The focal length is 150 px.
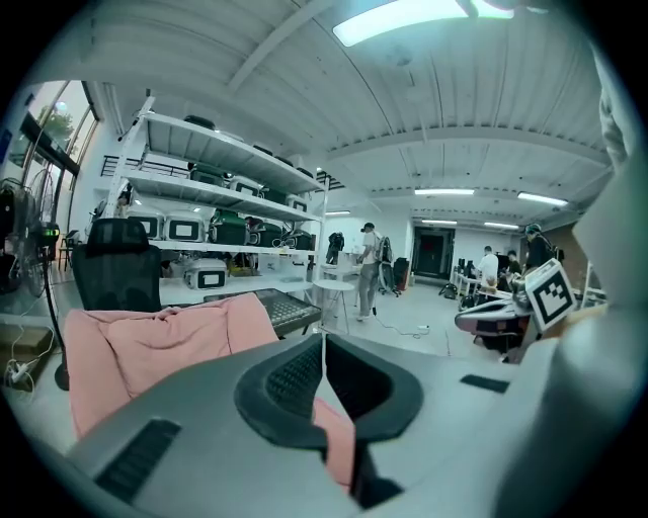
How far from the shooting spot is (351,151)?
7.673 ft

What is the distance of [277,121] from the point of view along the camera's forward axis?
1.737 metres

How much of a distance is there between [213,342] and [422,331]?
270.6 centimetres

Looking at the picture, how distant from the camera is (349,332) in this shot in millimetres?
2013

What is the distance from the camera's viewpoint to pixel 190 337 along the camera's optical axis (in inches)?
13.90

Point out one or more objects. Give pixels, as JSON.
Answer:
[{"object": "pillow", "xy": [142, 339]}]

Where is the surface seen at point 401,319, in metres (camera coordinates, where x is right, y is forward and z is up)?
(1.445, 2.547, -1.116)

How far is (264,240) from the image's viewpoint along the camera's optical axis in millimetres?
1528

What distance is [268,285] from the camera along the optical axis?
1629 mm

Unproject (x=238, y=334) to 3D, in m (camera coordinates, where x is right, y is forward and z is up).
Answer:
(-0.300, 0.471, -0.268)

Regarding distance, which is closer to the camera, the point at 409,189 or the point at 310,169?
the point at 310,169

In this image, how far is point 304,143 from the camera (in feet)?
7.192

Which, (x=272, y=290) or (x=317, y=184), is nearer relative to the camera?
(x=272, y=290)

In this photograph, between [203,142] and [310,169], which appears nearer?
[203,142]

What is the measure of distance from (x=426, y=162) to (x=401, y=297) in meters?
3.383

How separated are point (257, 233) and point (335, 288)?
3.389 feet

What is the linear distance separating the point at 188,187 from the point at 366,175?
12.046ft

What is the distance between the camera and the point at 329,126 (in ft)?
6.550
